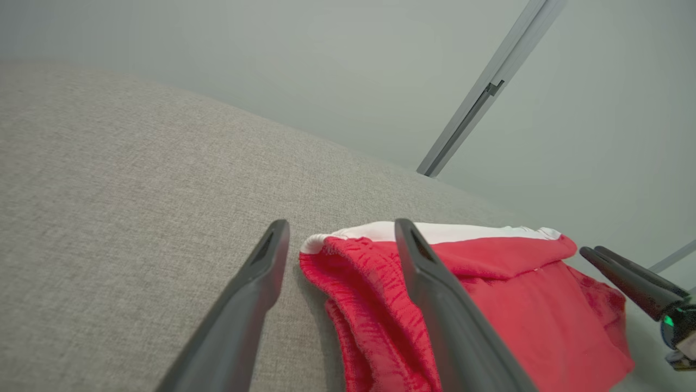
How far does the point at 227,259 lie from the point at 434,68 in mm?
555

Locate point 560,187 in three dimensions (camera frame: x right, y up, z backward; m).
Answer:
(0.597, 0.057, -0.732)

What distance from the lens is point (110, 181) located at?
6.39 inches

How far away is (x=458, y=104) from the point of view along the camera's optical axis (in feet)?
1.930

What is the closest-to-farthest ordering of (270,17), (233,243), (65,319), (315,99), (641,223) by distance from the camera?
(65,319)
(233,243)
(270,17)
(315,99)
(641,223)

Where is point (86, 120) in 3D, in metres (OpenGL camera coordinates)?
(-0.204, 0.068, -0.197)

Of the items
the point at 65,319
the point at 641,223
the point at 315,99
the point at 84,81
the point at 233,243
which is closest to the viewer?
the point at 65,319

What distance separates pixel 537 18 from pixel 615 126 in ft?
1.170

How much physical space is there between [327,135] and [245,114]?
13.13 inches

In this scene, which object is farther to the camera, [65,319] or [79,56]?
[79,56]

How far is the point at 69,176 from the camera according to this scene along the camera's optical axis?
0.154 meters

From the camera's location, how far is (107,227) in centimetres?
14.0

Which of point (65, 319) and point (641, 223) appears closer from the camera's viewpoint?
point (65, 319)

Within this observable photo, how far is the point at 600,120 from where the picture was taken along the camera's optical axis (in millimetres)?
610

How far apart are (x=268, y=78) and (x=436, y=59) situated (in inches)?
13.55

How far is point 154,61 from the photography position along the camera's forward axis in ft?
1.689

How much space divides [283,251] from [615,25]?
77.6 centimetres

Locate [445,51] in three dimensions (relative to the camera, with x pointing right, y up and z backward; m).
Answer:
(0.192, 0.308, -0.519)

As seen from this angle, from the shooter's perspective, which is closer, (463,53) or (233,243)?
(233,243)

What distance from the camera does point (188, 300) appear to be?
12.9cm

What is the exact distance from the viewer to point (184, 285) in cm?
13.3

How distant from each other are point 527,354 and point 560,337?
0.149ft

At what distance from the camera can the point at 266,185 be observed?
0.215 meters
